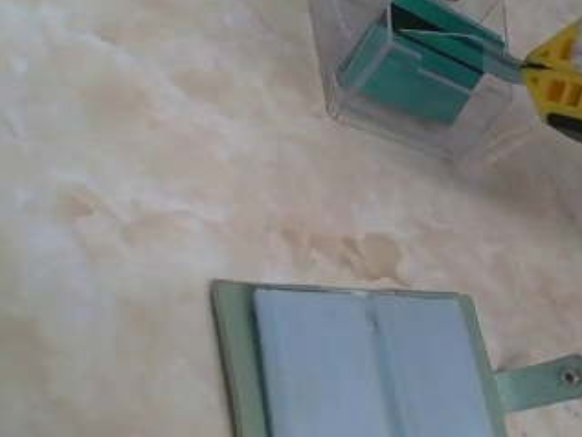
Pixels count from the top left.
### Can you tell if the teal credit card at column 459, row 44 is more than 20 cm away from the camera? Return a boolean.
True

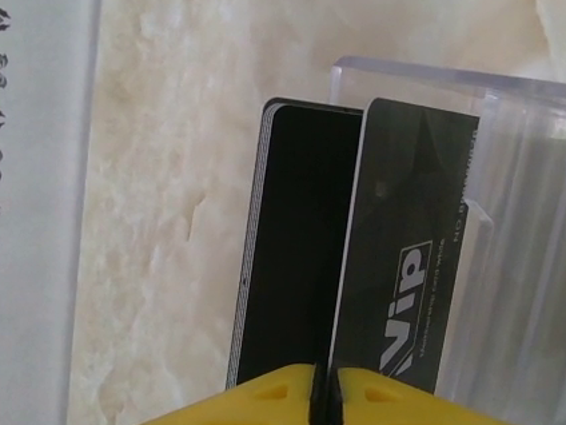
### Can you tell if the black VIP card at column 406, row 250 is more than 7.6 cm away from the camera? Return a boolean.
True

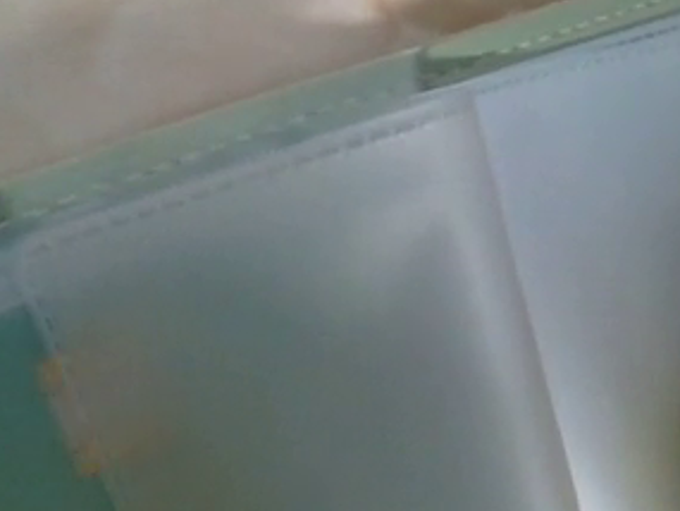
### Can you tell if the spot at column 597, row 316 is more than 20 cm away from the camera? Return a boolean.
False

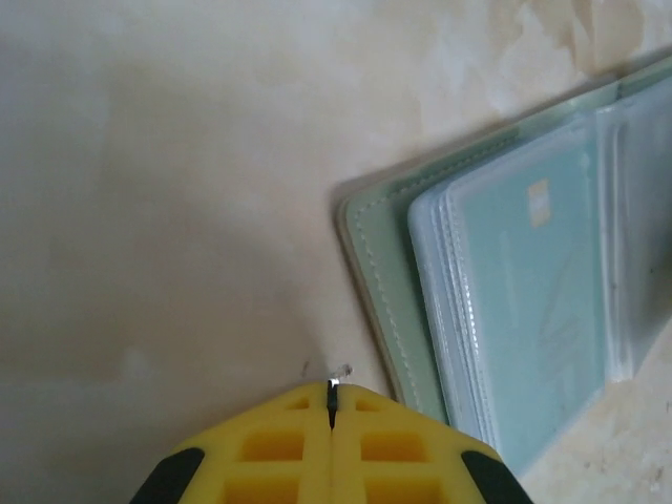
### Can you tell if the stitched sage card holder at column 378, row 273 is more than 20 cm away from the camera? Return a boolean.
False

